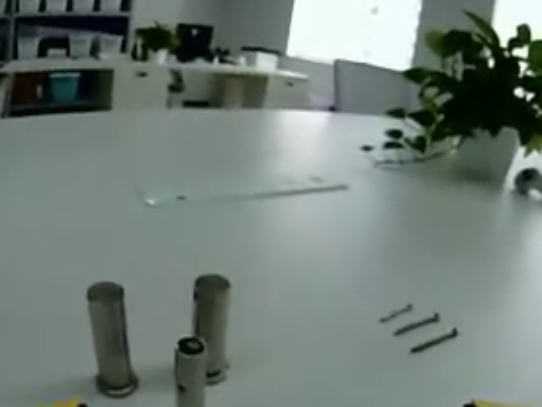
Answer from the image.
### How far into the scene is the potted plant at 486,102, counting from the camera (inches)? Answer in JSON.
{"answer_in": 29.4}

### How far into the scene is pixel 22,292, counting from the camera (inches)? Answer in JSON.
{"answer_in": 10.5}

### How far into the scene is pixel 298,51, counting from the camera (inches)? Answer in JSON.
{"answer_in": 163.4}

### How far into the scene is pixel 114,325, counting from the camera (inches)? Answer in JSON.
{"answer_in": 7.4}

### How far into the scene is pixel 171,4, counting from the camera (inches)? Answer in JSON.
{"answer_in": 192.1}

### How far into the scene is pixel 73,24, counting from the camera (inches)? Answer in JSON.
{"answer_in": 167.3}

